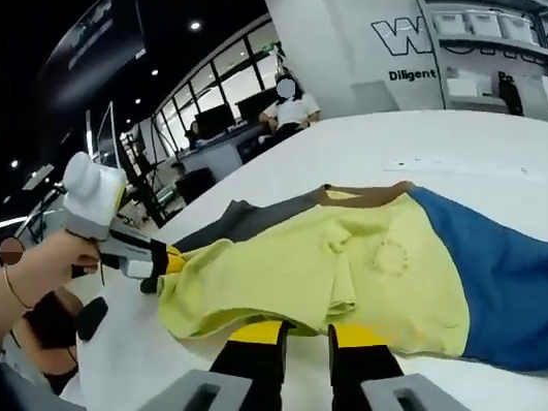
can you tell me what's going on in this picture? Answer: a yellow shirt with one blue sleeve and one dark grey sleeve is laid out on a white table, with grippers at its edge and people sitting in an office-like room behind.
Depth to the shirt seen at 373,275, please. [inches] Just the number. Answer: 6.1
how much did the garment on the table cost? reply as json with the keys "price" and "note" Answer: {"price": null, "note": "can't tell the price from a photo"}
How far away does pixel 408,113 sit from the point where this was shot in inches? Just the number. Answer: 26.0
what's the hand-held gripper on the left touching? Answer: the edge of a yellow shirt
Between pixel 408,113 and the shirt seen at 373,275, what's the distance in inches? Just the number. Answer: 30.7
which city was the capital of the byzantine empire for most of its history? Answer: constantinople
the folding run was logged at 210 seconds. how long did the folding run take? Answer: 210 seconds
